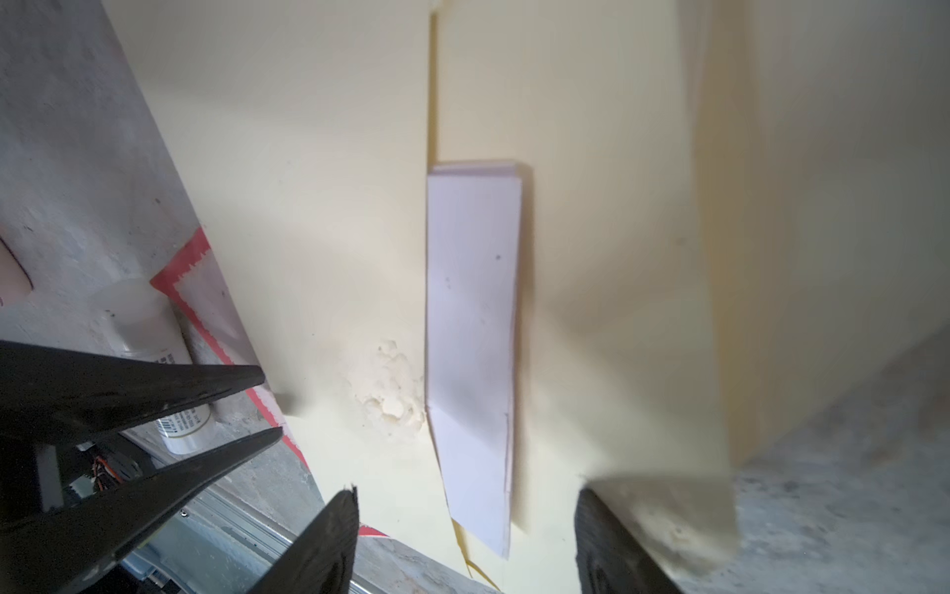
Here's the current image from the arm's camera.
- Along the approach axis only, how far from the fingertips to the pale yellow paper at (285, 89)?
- 3.6 centimeters
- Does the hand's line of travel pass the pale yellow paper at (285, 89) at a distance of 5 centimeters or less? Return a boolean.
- false
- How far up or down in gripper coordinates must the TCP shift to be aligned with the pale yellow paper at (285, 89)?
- up 9.8 centimeters
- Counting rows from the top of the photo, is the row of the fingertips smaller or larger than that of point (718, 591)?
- smaller
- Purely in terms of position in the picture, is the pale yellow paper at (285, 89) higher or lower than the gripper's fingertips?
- higher
